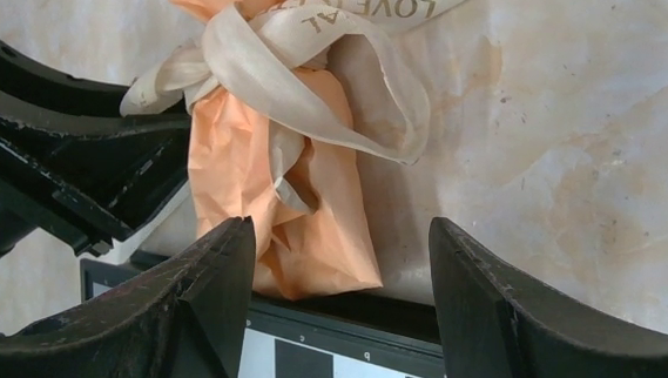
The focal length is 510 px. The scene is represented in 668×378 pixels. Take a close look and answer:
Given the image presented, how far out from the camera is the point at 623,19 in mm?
172

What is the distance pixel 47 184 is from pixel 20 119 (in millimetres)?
33

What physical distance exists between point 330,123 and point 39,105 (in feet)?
0.51

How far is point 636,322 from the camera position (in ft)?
0.58

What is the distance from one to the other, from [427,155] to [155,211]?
150 mm

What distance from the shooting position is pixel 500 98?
0.20 metres

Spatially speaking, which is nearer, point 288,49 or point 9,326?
point 288,49

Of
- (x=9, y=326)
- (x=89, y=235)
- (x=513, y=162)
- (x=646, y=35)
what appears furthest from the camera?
(x=9, y=326)

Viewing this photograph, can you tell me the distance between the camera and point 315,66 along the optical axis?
244 millimetres

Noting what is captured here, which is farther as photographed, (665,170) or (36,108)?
(36,108)

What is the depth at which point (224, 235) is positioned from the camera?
127 mm

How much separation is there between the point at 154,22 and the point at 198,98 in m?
0.15

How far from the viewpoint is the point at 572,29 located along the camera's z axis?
18.3cm

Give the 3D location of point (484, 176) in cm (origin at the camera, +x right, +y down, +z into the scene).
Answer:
(6.3, -0.5, 21.0)

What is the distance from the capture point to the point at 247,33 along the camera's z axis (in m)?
0.21

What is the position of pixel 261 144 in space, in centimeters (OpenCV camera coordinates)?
(-3.1, -1.9, 22.2)

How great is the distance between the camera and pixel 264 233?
0.23 m

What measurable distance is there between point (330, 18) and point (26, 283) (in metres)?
0.48

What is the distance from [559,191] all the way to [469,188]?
0.122 feet

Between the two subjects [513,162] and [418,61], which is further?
[418,61]

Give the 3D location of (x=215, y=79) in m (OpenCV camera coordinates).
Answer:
(-0.055, -0.051, 0.237)

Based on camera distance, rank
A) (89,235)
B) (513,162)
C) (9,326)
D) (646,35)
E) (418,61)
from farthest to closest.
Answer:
(9,326), (89,235), (418,61), (513,162), (646,35)

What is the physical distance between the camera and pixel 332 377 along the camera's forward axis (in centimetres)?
22.0
